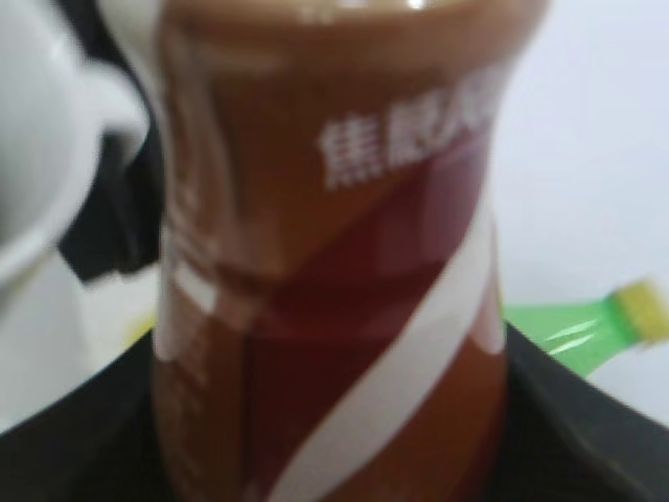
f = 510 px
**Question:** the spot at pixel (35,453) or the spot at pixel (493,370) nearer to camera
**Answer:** the spot at pixel (35,453)

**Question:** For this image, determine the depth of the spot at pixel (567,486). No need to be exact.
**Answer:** 7 cm

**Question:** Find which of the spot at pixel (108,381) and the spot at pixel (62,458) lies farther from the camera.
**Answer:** the spot at pixel (108,381)

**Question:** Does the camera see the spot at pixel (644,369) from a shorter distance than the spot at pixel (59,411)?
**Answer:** no

